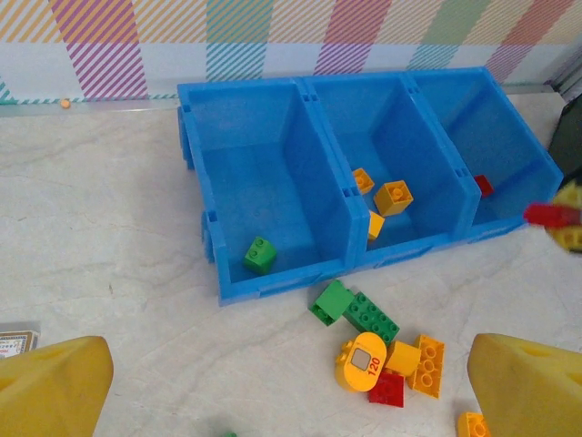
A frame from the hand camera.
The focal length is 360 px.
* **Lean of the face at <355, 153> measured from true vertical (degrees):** 89
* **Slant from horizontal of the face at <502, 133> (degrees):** 89
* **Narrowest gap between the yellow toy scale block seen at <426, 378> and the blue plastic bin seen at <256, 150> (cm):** 12
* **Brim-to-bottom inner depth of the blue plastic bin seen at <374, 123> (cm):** 11
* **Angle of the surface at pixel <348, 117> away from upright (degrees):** 1
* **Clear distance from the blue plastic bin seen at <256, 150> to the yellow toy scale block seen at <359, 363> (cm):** 7
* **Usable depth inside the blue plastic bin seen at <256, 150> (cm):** 11
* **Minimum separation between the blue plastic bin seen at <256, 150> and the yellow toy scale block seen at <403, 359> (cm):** 10
